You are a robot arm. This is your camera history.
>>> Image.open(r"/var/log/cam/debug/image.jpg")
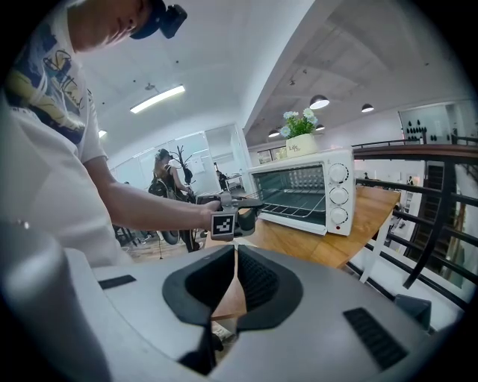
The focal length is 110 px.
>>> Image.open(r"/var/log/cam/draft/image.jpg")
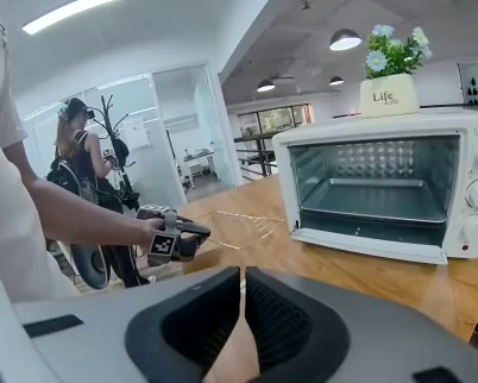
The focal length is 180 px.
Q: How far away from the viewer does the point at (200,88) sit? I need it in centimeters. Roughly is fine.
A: 303
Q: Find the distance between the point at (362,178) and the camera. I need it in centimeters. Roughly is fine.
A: 48
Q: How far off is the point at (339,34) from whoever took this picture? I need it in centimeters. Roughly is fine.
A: 191
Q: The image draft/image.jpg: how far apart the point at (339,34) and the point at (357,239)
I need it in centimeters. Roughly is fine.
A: 321
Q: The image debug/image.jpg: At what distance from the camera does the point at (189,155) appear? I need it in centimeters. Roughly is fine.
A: 298
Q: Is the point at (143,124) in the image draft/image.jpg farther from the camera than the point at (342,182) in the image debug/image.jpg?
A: Yes
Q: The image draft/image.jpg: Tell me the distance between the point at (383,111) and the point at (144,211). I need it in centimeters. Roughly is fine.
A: 58
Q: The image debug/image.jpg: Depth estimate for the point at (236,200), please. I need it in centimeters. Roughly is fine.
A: 32
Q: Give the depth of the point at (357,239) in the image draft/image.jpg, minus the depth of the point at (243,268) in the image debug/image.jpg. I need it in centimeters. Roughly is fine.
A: 25
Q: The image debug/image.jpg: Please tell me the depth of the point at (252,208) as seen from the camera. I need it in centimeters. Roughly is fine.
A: 33
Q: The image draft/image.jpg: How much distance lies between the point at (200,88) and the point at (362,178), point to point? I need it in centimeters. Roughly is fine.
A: 336
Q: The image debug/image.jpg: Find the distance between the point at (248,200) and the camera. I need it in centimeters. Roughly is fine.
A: 33
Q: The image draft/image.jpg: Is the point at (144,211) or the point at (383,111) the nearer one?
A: point at (383,111)
